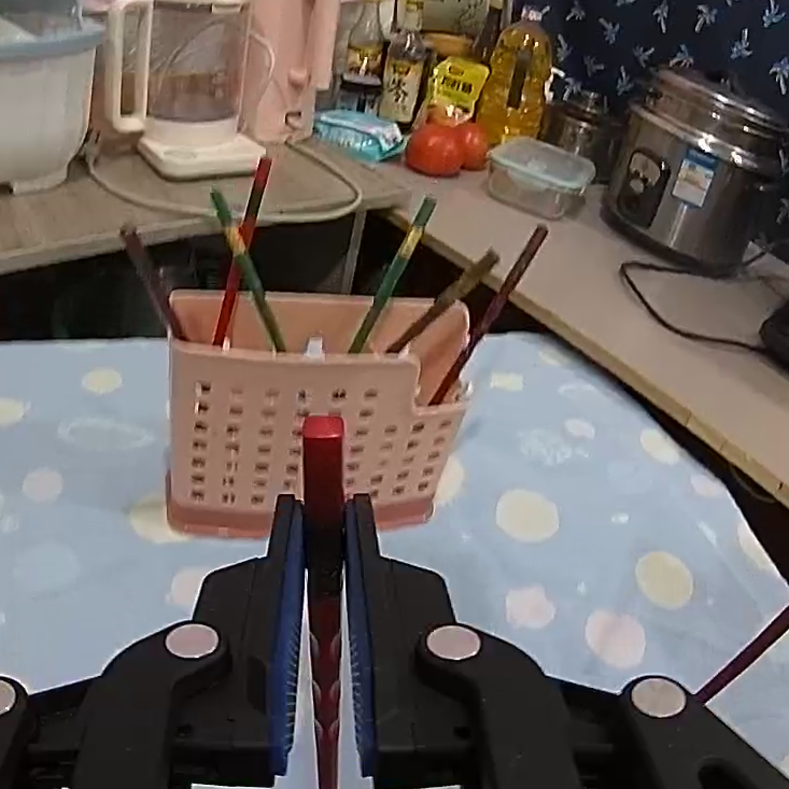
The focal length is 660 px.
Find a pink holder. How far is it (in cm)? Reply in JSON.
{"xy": [241, 402], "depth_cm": 36.0}
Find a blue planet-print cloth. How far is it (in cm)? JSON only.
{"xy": [8, 537], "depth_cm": 37.7}
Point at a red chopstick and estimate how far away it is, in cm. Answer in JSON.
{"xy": [258, 187], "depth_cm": 37.2}
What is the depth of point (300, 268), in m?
0.98
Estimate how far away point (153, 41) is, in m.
0.71
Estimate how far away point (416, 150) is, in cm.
95.6
